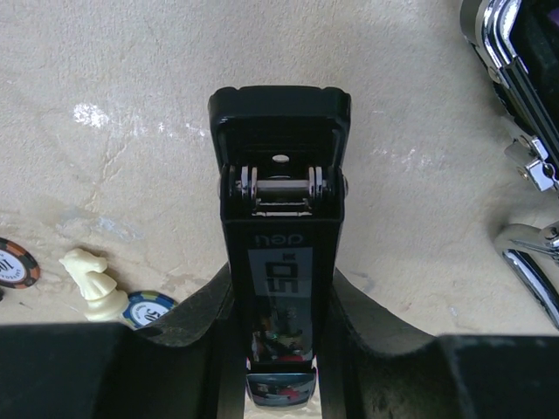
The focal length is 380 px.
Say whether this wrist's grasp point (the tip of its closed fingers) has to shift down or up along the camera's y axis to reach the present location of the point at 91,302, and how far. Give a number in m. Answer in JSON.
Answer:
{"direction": "down", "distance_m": 0.024}

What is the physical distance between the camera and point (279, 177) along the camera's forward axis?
0.272 feet

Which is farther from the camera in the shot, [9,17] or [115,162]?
[115,162]

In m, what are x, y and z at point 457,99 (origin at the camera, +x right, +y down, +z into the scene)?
(0.069, -0.043, 0.147)

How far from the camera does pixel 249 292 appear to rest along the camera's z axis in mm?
97

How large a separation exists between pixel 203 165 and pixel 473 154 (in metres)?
0.118

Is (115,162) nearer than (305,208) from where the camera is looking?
No

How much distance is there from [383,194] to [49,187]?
0.163 meters

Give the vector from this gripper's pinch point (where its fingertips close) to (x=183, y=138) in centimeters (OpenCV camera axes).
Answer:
(-4.2, -5.9, 1.9)

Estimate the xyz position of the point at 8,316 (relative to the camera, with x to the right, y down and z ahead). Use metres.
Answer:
(-0.183, 0.072, 0.255)

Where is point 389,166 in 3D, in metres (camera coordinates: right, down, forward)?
(0.048, -0.019, 0.166)

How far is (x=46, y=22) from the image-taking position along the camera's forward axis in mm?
144

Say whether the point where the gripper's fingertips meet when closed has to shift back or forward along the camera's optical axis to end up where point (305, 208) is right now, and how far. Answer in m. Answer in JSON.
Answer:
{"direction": "back", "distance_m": 0.066}

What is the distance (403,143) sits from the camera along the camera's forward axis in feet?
0.522

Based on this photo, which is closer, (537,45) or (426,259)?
(537,45)

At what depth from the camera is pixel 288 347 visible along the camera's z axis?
0.115 meters

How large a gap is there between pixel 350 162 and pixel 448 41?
5.9 cm

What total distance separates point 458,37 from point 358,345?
0.397ft

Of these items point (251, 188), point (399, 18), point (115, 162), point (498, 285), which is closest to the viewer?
point (251, 188)

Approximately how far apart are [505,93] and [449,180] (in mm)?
51

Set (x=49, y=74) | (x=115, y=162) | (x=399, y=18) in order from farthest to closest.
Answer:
(x=115, y=162), (x=49, y=74), (x=399, y=18)

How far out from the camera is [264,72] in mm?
147

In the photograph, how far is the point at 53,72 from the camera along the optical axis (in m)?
0.154

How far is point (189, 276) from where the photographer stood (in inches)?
8.55

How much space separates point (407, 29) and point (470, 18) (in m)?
0.028

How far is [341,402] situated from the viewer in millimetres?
72

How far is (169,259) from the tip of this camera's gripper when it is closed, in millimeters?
88
